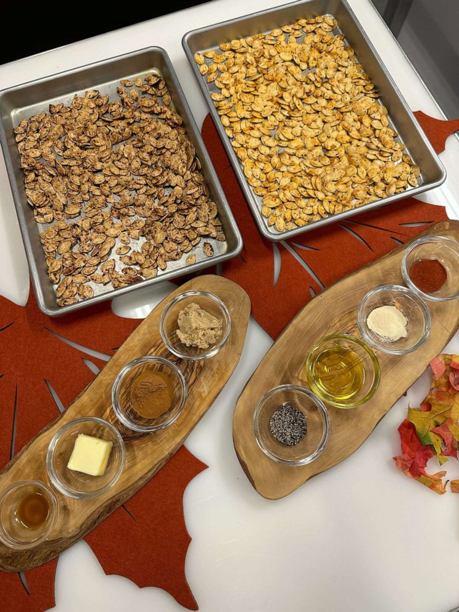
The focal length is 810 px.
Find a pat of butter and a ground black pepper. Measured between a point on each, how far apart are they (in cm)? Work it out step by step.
Pat of butter: at (90, 455), depth: about 84.6 cm
Ground black pepper: at (288, 425), depth: about 87.3 cm
Gap in the image plane: about 21.2 cm
Depth gap = 87.3 - 84.6 = 2.7 cm
Straight-line distance = sqrt(gap in the image plane^2 + depth gap^2) = sqrt(21.2^2 + 2.7^2) = 21.4 cm
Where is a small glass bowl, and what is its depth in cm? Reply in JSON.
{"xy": [64, 453], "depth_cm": 86.1}
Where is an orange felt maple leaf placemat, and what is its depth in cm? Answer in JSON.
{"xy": [311, 247], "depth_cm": 97.1}
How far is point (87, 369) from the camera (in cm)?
92.3
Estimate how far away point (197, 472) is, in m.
0.90
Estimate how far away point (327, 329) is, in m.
0.91
